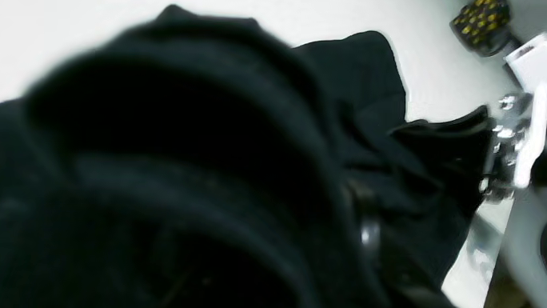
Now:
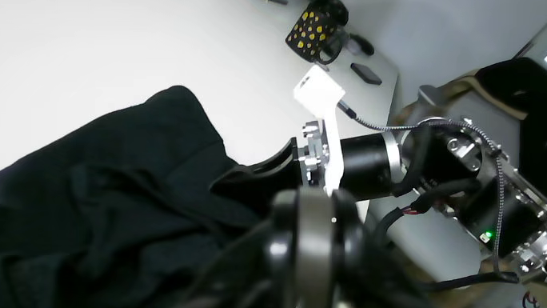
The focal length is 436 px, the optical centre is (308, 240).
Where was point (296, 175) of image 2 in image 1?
[483, 144]
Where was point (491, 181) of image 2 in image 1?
out of view
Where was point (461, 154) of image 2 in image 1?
out of view
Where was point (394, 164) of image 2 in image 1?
out of view
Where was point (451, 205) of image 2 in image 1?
out of view
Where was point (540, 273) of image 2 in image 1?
out of view
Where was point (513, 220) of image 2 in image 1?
out of view
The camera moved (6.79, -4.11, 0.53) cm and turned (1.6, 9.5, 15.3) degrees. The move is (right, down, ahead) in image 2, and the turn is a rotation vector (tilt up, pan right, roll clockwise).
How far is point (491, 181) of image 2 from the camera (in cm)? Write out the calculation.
Match in image 1: out of view, so can't triangulate
Depth by eye: about 34.4 cm
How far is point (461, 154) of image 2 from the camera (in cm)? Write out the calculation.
Match in image 1: out of view, so can't triangulate
Depth by eye: about 34.7 cm
